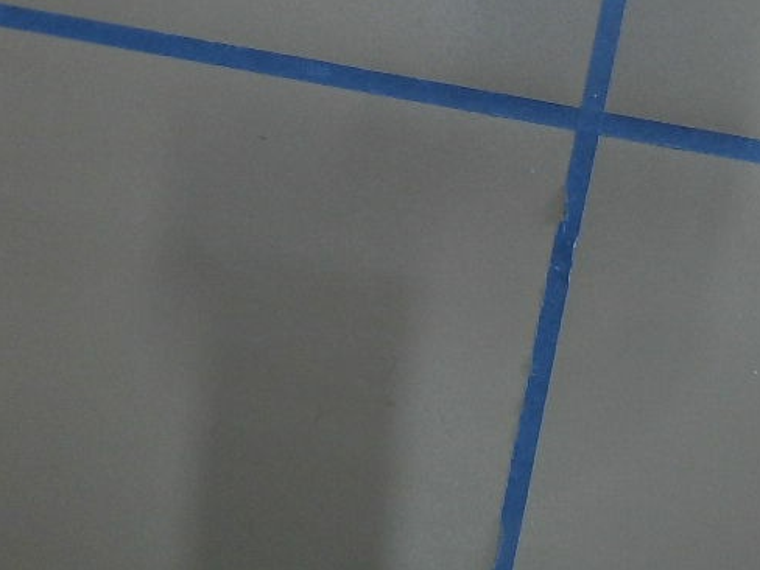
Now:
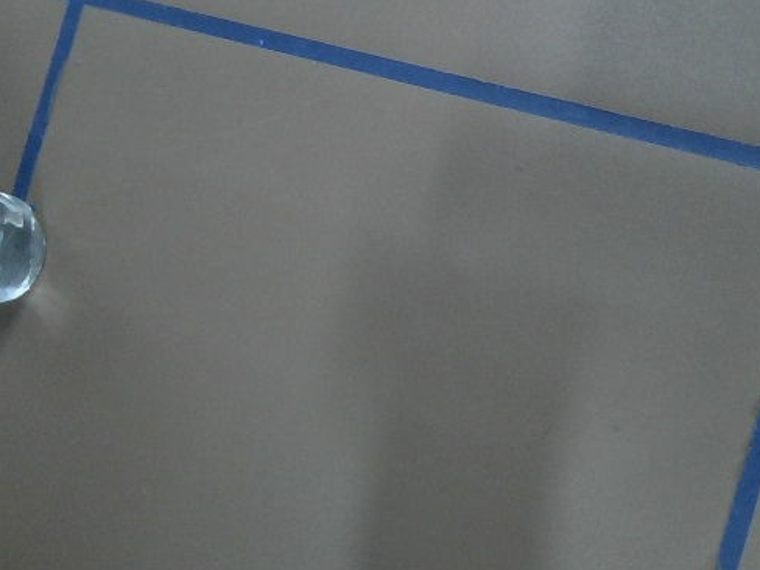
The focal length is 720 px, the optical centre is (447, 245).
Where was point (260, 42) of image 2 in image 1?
out of view
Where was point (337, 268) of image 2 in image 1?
[71, 265]
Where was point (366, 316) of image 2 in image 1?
[111, 315]
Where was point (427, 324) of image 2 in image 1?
[179, 316]
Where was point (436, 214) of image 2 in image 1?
[176, 194]
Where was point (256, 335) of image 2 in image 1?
out of view
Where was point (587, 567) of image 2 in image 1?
[373, 549]
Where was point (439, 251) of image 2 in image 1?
[184, 235]
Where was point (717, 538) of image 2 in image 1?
[498, 501]
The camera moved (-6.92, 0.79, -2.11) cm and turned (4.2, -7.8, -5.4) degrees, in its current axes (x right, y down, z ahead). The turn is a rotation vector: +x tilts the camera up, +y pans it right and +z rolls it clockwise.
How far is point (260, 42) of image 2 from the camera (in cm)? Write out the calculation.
Match in image 1: out of view, so can't triangulate
Depth ≈ 37.6 cm
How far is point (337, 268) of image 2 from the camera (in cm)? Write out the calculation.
Match in image 1: (71, 265)
Lens distortion: small
With the camera's turn undone = (71, 265) rotated by (-4.2, 7.8, 5.4) degrees = (185, 286)
Disparity in x = 185 - 337 = -152 px
Pixels from centre = 185 - 447 = -262 px
Depth = (focal length × move right - pixels from centre × move ahead) / disparity = (720 × (-6.92) - (-262) × (-2.11)) / (-152) = (-4982.4 - 552.82) / (-152) = -5535.22 / (-152) = 36.4 cm
